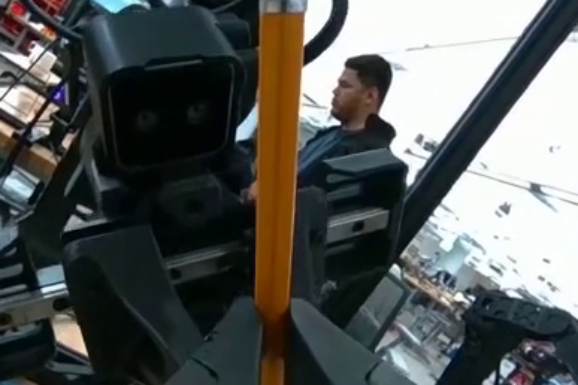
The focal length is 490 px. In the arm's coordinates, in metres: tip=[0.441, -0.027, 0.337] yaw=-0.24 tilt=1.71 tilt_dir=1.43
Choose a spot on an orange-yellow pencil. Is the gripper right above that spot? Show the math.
Orange-yellow pencil: pixel (275, 146)
Where the gripper would land: below the image
Error right in the image ≈ -0.024 m
Error up in the image ≈ -0.017 m, after correcting for the viewing angle (in raw pixels, the point is above the landing spot)
Image right, in the arm's axes = (cos(yaw), sin(yaw)) = (cos(-0.24), sin(-0.24)) = (0.971, -0.238)
Image up, in the arm's axes = (-sin(yaw), cos(yaw)) = (0.238, 0.971)
Move = error right × image right + error up × image up = -0.024 × (0.971, -0.238) + (-0.017) × (0.238, 0.971) = (-0.027, -0.011) m
Goal = tip + move = (0.441, -0.027) + (-0.027, -0.011) = (0.414, -0.038) m
Distance to move = √((-0.027)² + (-0.011)²) = 0.029 m
Lined up (within 0.02 m)? 0.029 ≥ 0.02, so no
